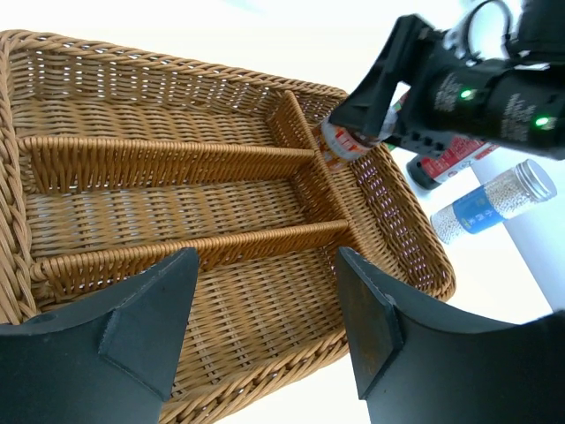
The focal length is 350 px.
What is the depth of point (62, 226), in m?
0.248
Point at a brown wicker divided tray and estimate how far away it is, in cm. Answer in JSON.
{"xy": [139, 155], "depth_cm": 25.8}
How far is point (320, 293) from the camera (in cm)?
33.8
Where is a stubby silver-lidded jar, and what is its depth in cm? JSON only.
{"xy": [524, 185], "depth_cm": 42.2}
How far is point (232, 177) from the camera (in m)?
0.336
